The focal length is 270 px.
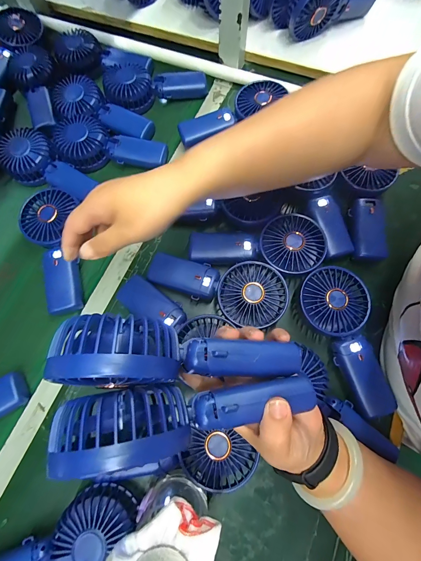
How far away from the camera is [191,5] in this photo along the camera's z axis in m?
0.53

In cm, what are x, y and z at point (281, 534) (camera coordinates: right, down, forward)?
(7.8, 27.9, 29.8)

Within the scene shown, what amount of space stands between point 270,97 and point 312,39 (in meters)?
0.21

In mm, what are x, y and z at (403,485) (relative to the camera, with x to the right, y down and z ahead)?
(187, 199, 262)

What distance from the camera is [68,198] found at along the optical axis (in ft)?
1.30

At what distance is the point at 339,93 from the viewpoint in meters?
0.24

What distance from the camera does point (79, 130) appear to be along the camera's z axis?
431mm

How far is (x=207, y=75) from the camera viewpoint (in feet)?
1.65

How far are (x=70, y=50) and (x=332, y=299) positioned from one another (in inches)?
24.16

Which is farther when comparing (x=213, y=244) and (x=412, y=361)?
(x=213, y=244)

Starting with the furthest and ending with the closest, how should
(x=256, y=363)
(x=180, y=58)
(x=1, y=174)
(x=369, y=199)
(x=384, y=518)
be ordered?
1. (x=180, y=58)
2. (x=1, y=174)
3. (x=369, y=199)
4. (x=384, y=518)
5. (x=256, y=363)

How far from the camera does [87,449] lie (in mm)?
145

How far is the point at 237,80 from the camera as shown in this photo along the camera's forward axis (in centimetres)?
49.1

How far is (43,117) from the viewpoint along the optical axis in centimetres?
47.9

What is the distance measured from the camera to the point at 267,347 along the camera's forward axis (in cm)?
21.6

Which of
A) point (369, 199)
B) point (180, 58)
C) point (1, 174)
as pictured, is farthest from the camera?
point (180, 58)

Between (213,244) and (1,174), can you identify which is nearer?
(213,244)

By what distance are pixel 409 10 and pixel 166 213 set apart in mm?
703

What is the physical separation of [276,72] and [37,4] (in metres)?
0.49

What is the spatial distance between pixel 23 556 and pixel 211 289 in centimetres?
33.5

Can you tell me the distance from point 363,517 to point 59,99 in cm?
68.2

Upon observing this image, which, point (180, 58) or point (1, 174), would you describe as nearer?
point (1, 174)

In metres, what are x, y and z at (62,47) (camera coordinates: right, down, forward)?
(-0.265, -0.419, 0.485)
